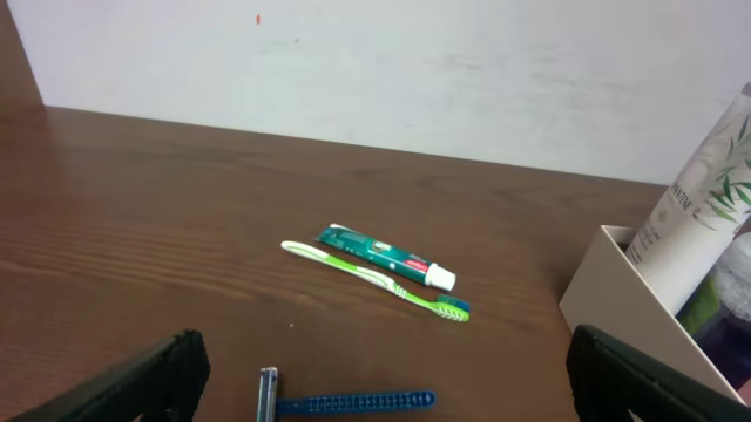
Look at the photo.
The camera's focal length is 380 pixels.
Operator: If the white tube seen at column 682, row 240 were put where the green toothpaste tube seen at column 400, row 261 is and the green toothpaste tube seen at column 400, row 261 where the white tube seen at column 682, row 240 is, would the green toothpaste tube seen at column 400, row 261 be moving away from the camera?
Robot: no
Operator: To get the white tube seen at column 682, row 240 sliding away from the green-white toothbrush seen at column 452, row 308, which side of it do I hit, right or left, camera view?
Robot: left
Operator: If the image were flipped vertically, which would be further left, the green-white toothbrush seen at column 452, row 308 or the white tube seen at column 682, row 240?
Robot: the green-white toothbrush
